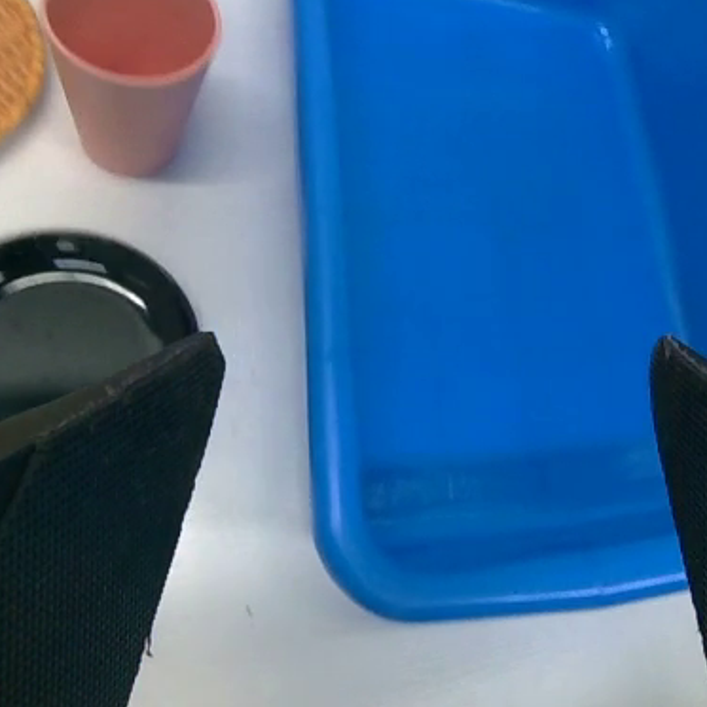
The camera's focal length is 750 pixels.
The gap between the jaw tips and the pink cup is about 376 mm.
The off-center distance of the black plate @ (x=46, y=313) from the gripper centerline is 232 mm left.
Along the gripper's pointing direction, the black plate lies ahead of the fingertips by 162 mm.
